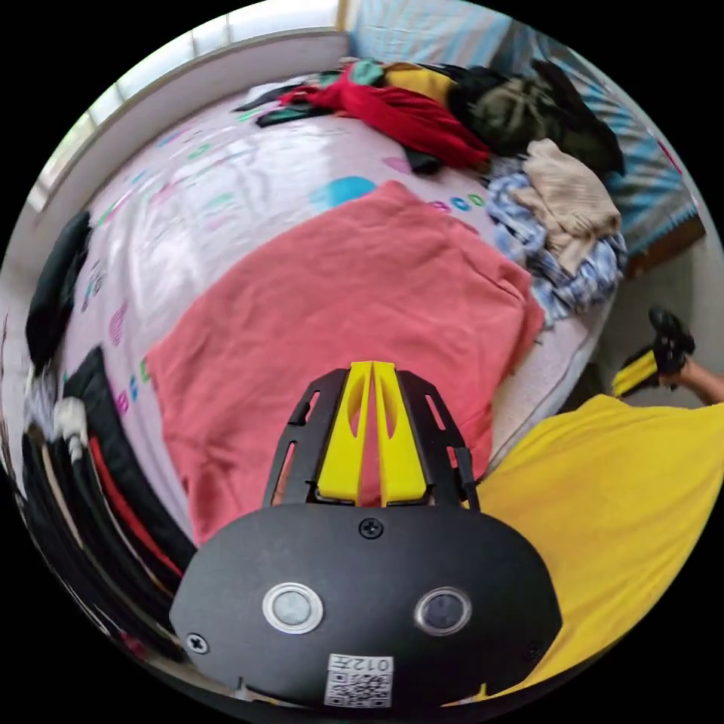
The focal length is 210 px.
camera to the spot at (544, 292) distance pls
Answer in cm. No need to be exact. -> 34
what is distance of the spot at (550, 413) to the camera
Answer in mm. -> 302
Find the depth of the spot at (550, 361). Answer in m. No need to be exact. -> 0.32
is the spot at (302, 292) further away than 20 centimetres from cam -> yes
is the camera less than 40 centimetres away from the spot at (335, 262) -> yes
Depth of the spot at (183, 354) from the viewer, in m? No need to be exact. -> 0.23
